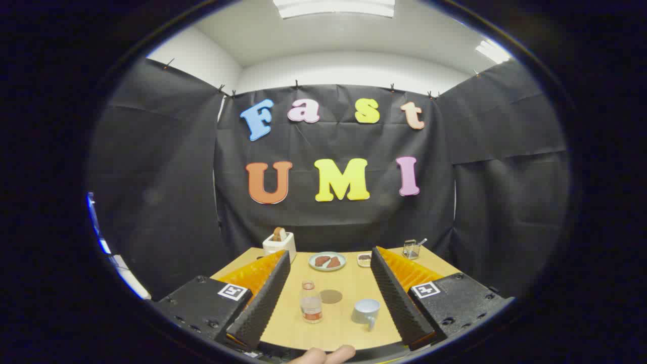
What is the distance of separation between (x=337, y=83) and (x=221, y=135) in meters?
1.07

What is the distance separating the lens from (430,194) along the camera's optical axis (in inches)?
41.57

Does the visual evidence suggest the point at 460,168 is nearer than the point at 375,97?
Yes

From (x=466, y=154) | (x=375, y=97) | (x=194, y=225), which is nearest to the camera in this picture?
(x=194, y=225)

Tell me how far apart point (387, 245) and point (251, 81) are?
6.923 feet

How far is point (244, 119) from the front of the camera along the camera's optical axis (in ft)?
3.52

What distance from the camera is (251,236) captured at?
1.01 meters

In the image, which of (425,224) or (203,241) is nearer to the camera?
(203,241)

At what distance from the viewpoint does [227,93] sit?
1.06 meters

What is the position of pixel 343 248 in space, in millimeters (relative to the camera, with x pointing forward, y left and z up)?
(1010, -100, -451)

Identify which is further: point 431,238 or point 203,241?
point 431,238

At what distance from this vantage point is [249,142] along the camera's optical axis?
1058 millimetres

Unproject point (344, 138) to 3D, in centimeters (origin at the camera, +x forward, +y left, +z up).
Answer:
(108.9, -10.9, 40.1)

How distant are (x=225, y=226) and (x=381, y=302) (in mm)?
1104

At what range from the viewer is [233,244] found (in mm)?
1003

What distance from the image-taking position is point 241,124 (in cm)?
106.6

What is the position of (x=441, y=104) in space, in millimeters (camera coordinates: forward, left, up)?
(1065, -1043, 891)

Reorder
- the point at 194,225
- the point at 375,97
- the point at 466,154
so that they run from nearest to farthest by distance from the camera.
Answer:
the point at 194,225
the point at 466,154
the point at 375,97

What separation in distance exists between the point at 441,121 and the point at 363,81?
0.81m

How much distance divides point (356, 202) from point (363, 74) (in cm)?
136.6

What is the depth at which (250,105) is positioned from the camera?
1079 mm

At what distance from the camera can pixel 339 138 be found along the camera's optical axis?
1.09 m

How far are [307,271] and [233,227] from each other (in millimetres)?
665
